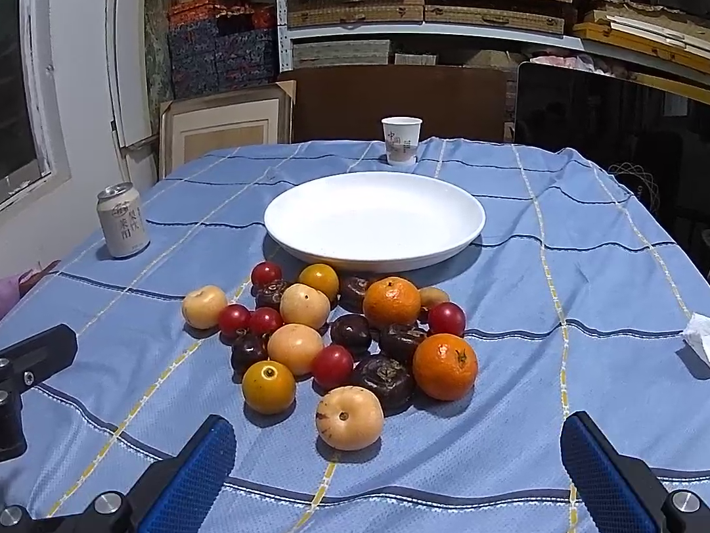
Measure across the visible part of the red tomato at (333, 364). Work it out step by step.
Physical size ≈ 3.2 cm
Endpoints: (318, 384), (347, 349)
Size in the image = sqrt((347 - 318)^2 + (384 - 349)^2) = 45 px
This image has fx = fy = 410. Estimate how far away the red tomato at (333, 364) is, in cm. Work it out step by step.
Distance = focal length * physical size / size in the image = 410 * 3.2 / 45 = 29.2 cm
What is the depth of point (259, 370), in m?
0.25
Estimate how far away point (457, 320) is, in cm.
31.9
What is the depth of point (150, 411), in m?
0.25
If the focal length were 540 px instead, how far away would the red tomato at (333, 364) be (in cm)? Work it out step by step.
Distance = focal length * physical size / size in the image = 540 * 3.2 / 45 = 38.4 cm
